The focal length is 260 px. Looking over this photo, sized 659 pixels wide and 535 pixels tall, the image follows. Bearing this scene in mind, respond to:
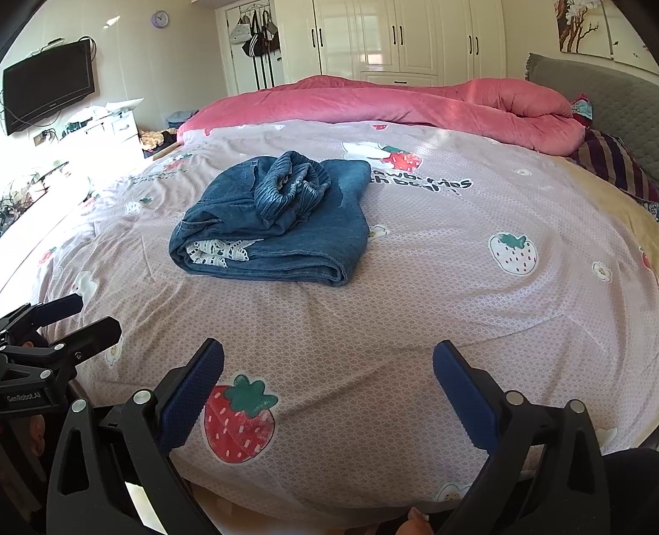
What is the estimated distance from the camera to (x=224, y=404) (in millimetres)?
141

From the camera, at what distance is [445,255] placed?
0.220 m

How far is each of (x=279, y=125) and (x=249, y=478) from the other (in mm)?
795

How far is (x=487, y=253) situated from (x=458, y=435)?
0.169 m

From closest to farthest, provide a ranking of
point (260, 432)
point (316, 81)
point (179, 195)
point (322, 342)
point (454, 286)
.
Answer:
point (260, 432)
point (322, 342)
point (454, 286)
point (179, 195)
point (316, 81)

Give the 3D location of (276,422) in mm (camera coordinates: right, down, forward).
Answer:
(-31, 91, 132)

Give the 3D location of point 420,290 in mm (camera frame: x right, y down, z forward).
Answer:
(70, 17, 192)

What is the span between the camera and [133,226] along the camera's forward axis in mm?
344

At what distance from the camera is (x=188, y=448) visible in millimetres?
125

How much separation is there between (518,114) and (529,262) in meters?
0.954

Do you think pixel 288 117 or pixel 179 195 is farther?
pixel 288 117

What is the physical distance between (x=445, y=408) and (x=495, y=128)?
2.625ft

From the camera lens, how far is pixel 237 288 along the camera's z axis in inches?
8.48

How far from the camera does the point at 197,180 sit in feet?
1.478

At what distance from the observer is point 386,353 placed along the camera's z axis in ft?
0.511

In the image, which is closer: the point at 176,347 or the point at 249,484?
the point at 249,484

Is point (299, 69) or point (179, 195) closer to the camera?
point (179, 195)

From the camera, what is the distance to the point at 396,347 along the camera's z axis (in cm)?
15.8

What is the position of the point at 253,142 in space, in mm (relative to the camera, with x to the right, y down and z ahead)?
(-191, -316, 588)

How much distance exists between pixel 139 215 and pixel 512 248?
1.819ft

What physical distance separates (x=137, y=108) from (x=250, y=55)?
1697 millimetres

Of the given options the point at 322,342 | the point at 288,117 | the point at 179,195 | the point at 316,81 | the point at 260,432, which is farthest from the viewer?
the point at 316,81

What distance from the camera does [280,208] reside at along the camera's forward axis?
0.230 meters
